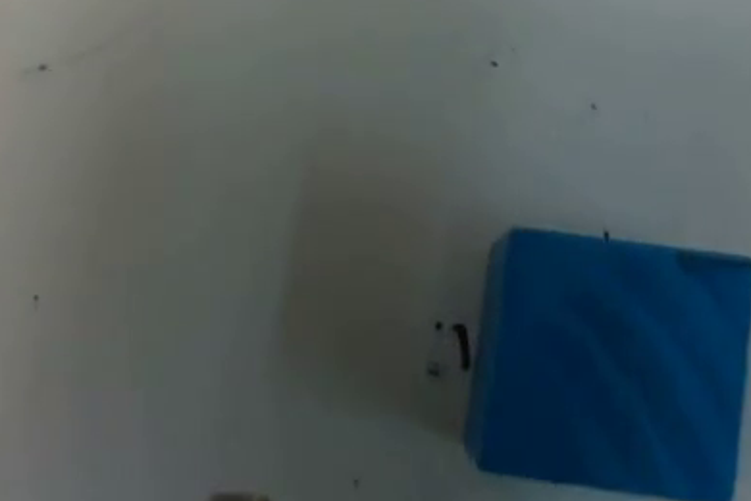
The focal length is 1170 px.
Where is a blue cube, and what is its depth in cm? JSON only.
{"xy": [615, 340], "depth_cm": 23.5}
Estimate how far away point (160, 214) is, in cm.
29.6
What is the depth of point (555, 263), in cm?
23.9
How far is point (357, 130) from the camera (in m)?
0.295
